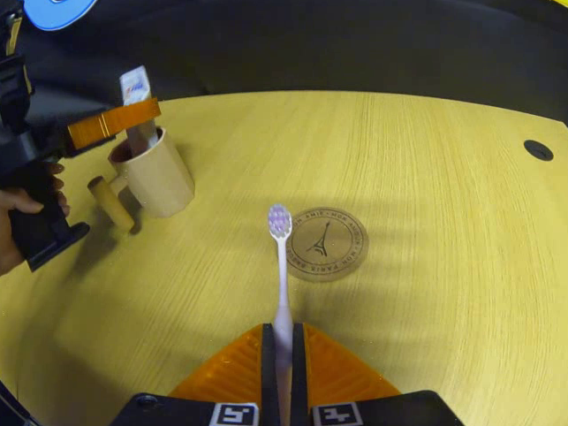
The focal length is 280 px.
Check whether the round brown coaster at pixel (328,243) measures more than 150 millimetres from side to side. nope
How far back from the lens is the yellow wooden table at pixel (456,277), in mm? ~209 millimetres
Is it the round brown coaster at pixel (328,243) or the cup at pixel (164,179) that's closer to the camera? the round brown coaster
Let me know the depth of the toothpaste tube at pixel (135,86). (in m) ~0.272 metres
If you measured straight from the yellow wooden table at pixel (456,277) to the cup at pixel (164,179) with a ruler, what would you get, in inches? ~12.8 inches
